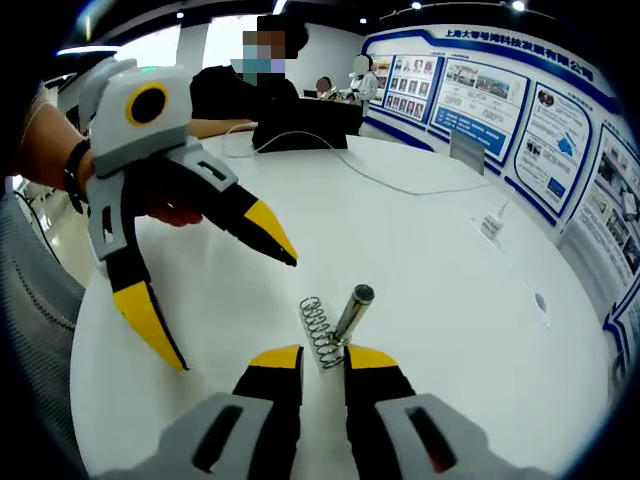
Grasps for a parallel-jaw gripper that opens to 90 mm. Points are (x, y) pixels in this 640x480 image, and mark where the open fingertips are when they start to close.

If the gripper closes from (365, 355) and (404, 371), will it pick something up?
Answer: No

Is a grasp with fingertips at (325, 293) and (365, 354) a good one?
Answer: Yes

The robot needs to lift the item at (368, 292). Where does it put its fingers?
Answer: [[333, 299], [356, 345]]

